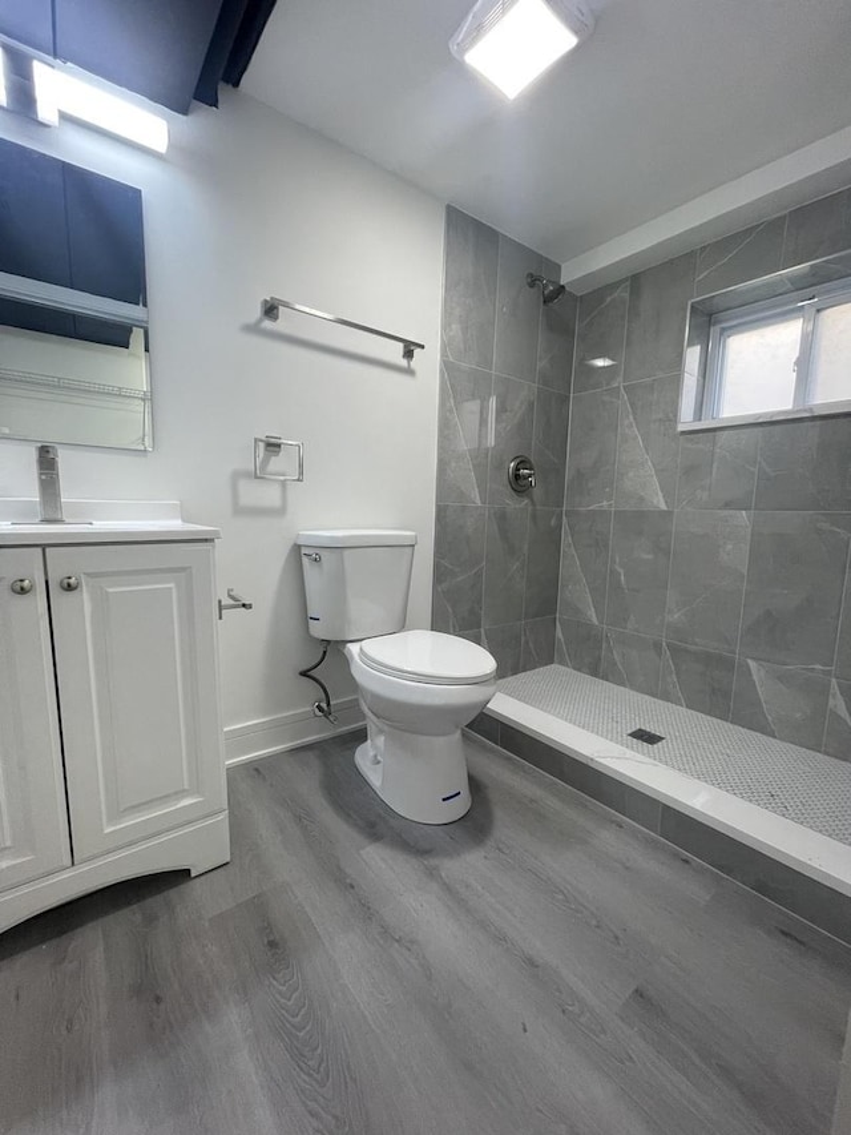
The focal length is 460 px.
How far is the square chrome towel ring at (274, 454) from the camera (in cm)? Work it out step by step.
Edges: (252, 459), (304, 459)
Actual span: about 16.9 cm
Span in pixels = 304 - 252 = 52 px
Depth = focal length * actual span / span in pixels = 460 * 16.9 / 52 = 149.5 cm
